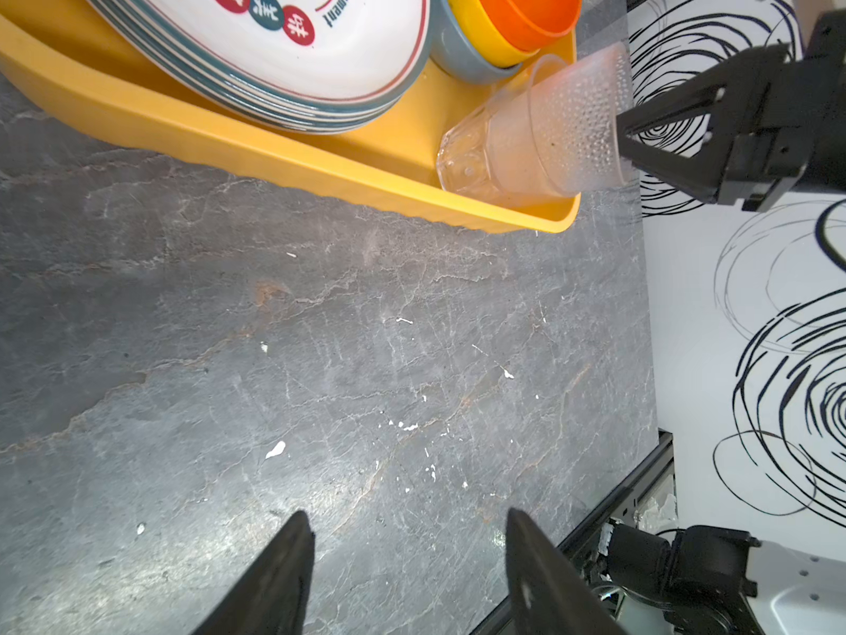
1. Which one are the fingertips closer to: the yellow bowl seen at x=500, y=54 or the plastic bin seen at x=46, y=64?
plastic bin
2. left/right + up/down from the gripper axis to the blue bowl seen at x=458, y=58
right by 3.9 cm, up by 13.3 cm
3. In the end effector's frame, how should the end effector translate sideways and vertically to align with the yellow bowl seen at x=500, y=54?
right by 6.8 cm, up by 13.5 cm
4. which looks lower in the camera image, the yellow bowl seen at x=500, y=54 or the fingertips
the fingertips
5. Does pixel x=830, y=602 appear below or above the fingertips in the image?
below
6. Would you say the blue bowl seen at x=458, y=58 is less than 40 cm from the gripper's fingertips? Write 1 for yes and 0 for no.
1
